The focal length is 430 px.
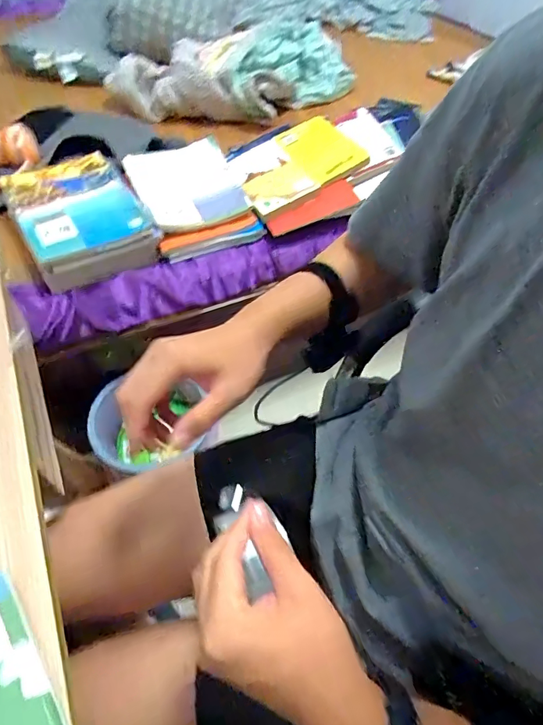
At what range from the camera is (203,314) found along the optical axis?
92.9 cm

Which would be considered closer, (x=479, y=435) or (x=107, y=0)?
(x=479, y=435)

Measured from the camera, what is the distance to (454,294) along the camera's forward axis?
0.30 metres

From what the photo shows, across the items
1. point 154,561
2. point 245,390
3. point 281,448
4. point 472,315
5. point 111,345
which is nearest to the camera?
point 472,315

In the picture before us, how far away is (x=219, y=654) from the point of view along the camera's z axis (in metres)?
0.24

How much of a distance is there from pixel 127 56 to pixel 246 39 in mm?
347

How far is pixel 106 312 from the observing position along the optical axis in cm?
83.8

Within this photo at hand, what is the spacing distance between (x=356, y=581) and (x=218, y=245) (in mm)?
722

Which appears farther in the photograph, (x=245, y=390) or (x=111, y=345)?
(x=111, y=345)

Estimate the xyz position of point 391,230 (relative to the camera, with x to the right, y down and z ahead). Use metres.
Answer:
(0.116, -0.128, 0.417)

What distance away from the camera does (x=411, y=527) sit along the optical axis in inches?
14.68

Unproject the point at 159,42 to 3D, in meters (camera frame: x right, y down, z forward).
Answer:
(-0.387, -1.100, 1.479)

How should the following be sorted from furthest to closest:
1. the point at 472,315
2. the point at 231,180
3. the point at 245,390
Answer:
the point at 231,180
the point at 245,390
the point at 472,315

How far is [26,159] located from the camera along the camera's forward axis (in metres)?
1.03

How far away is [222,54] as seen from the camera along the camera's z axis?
4.018 ft

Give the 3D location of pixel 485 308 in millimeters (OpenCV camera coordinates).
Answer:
(136, -35, 274)

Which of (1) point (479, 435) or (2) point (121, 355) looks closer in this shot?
(1) point (479, 435)

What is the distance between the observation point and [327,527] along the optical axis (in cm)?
43.3

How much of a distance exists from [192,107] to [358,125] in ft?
1.76

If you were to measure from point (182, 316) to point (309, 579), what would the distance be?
71.4 centimetres

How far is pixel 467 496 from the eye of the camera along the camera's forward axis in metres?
0.32

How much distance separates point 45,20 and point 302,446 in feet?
5.46

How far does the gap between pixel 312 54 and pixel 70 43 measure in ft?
2.83
